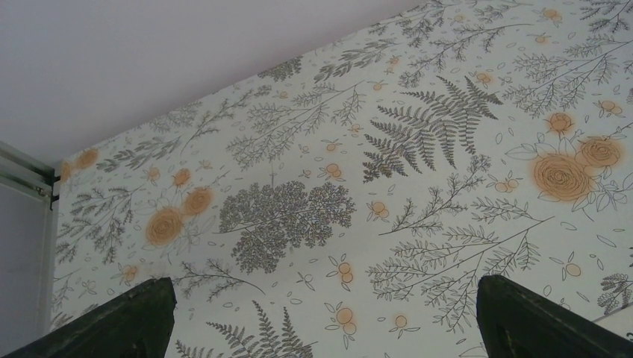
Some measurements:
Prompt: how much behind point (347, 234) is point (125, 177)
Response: 8.2 centimetres

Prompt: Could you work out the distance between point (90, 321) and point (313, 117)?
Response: 30.2 centimetres

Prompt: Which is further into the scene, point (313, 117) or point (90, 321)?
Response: Point (313, 117)

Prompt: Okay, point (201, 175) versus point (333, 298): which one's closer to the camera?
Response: Point (333, 298)

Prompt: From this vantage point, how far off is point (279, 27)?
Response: 37.7 centimetres

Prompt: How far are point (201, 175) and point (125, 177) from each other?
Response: 9.7 centimetres

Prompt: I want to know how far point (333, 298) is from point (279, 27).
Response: 30.3 centimetres

